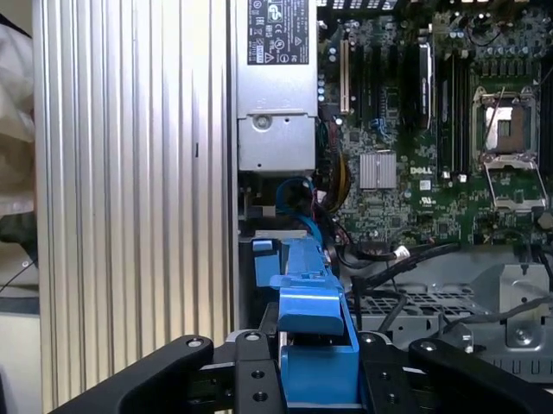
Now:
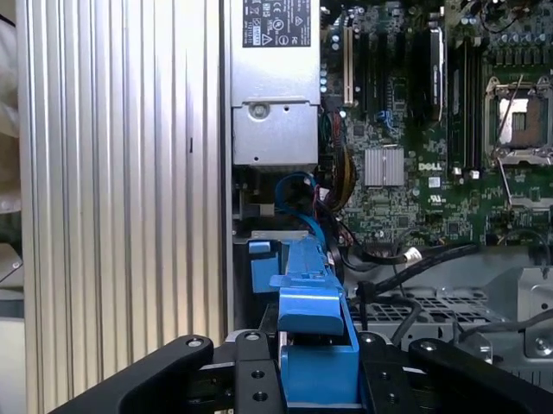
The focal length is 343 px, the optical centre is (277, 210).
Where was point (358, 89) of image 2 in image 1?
[353, 98]
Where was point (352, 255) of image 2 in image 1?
[349, 254]
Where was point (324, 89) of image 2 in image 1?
[322, 98]
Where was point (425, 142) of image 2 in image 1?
[416, 147]
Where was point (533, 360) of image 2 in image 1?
[513, 350]
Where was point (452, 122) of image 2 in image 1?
[441, 129]
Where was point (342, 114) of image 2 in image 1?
[338, 121]
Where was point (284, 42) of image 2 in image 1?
[285, 60]
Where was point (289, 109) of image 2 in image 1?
[290, 120]
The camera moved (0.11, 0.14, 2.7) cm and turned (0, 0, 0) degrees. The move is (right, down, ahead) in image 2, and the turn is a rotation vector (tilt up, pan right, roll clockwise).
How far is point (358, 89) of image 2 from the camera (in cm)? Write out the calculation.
Same point in image 1: (353, 98)
Lens distortion: small
Without the rotation = (353, 98) rotated by (0, 0, 0) degrees = (353, 98)
Shift in y = 98 - 89 = 9 px, too small to triangulate
Estimated depth ≈ 38.1 cm
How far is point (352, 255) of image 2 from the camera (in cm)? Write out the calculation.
Same point in image 1: (349, 254)
Lens distortion: small
Without the rotation = (349, 254) rotated by (0, 0, 0) degrees = (349, 254)
Shift in x = 349 - 352 = -3 px, too small to triangulate
Estimated depth ≈ 40.1 cm
